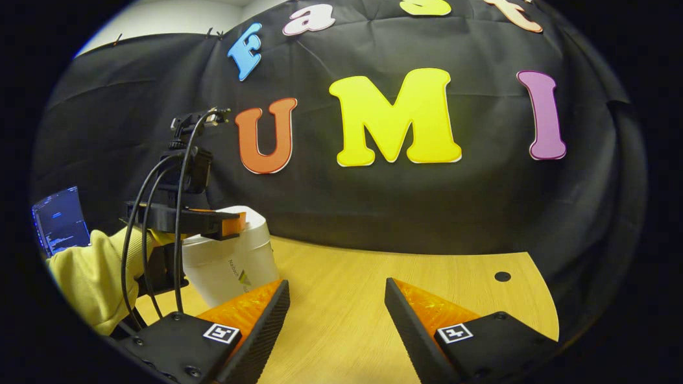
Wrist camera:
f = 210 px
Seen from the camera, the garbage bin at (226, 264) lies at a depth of 315 mm.
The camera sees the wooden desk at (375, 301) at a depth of 439 mm.
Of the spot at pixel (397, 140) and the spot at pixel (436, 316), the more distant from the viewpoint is the spot at pixel (397, 140).
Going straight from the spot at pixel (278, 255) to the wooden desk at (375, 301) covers 409 mm.
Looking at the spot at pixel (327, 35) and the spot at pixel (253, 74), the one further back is the spot at pixel (253, 74).
